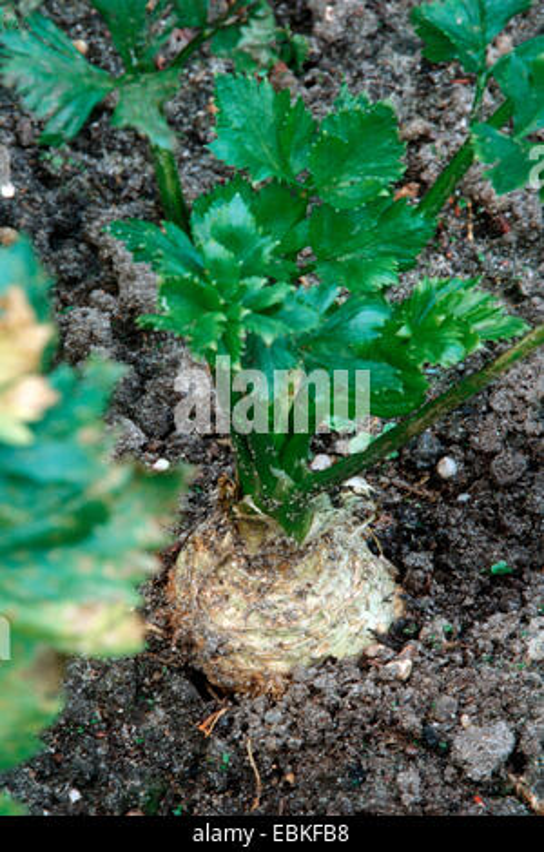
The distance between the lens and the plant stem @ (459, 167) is 633 mm.
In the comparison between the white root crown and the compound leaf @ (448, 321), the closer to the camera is the compound leaf.
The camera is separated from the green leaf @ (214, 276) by 564 mm.
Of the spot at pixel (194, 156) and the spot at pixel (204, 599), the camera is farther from the spot at pixel (194, 156).
